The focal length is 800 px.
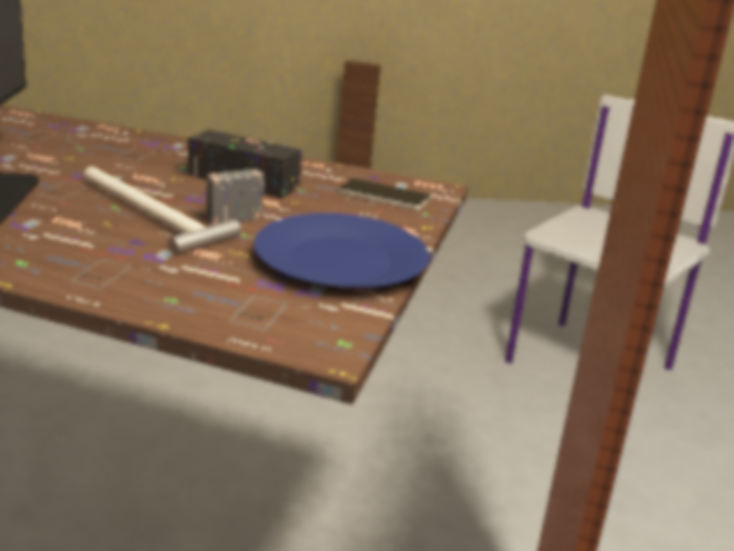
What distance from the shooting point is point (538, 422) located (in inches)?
98.09

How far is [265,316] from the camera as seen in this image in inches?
38.62

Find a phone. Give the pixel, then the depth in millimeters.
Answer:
(385, 193), 1387 millimeters

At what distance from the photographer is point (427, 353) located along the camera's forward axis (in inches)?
109.27

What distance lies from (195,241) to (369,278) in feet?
0.82

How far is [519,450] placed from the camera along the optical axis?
2362 mm

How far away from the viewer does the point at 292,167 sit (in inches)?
53.07

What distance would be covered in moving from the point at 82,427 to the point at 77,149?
1.02 m

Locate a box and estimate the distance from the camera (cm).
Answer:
[235, 195], 120.9 cm

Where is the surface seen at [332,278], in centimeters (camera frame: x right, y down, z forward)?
(-4.7, 0.3, 108.1)

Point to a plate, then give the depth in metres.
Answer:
[341,248], 1.172 metres

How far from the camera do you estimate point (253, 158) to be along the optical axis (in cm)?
133.0

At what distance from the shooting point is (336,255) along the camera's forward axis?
114.8 cm

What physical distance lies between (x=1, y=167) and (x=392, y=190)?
69.3cm

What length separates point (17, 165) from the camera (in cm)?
137.0

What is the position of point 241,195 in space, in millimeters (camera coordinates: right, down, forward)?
(-191, -123, 1216)

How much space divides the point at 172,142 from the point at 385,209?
0.50 meters
